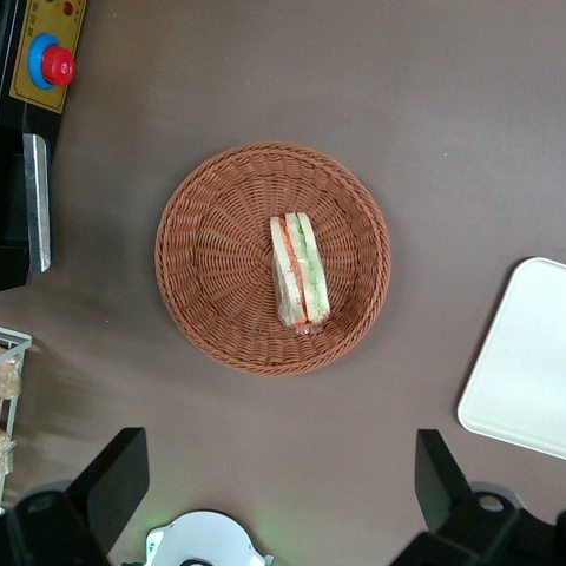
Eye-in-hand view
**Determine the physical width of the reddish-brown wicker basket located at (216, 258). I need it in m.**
About 0.295 m.

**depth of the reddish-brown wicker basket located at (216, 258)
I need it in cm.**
About 61.2 cm.

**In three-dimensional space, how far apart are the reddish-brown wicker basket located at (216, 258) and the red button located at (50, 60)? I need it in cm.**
About 28.4 cm.

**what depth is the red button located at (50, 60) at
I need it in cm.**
About 49.2 cm.

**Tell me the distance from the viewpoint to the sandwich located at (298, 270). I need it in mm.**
About 528 mm.

